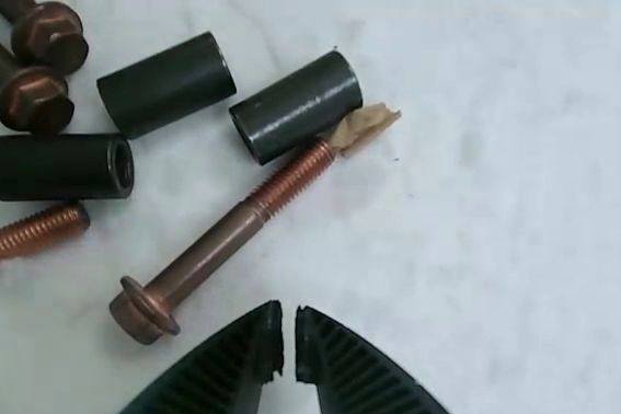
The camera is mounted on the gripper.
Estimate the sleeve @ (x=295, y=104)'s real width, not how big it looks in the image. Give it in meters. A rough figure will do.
0.02 meters
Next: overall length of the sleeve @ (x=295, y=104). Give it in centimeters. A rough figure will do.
4 centimeters
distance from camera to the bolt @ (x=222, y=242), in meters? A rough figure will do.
0.14 meters
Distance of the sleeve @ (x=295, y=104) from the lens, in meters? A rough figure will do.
0.14 meters
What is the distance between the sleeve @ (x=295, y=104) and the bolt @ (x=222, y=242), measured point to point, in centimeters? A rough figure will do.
4 centimeters
